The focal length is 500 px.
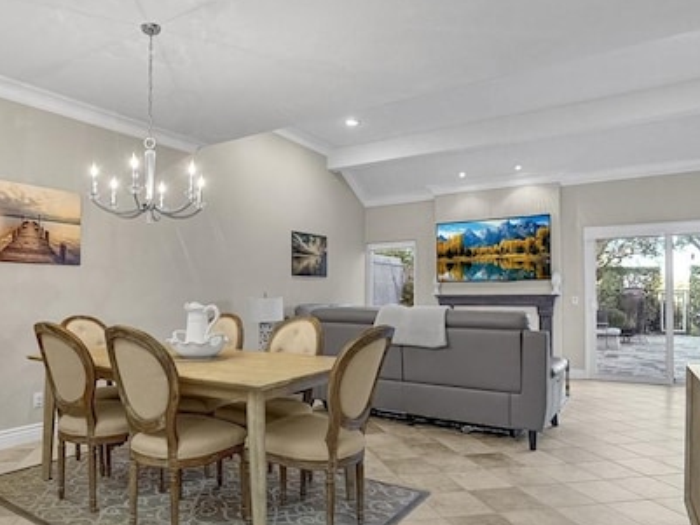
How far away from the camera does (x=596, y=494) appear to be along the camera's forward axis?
121 inches

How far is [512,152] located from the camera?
7.18 meters

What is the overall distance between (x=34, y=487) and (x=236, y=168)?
3993mm

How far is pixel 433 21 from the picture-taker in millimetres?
3093

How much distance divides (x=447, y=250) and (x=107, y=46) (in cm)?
586

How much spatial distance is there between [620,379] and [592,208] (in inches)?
89.5

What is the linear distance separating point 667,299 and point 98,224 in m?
6.78

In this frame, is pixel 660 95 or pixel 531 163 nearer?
pixel 660 95

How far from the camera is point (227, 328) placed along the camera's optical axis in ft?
11.8

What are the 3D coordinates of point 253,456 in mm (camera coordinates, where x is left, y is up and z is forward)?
(424, -842, 2090)

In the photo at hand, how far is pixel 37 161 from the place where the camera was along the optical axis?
3661mm

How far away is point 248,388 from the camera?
2038 mm

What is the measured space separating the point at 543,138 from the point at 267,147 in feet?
10.4

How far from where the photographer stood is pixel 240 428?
2.48 meters

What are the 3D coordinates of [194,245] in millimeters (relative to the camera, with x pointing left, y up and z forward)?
(1654, 179, 5098)

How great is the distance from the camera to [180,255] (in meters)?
4.91

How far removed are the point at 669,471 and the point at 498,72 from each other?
2.92 metres

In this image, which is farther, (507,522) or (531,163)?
(531,163)

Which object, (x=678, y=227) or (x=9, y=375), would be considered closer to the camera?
(x=9, y=375)

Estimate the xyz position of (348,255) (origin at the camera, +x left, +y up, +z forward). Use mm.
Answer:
(90, 92, 8052)

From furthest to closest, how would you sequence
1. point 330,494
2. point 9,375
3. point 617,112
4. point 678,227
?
point 678,227 → point 617,112 → point 9,375 → point 330,494

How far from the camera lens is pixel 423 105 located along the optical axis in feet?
18.6

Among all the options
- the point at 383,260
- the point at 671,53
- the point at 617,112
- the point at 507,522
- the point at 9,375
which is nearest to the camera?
the point at 507,522
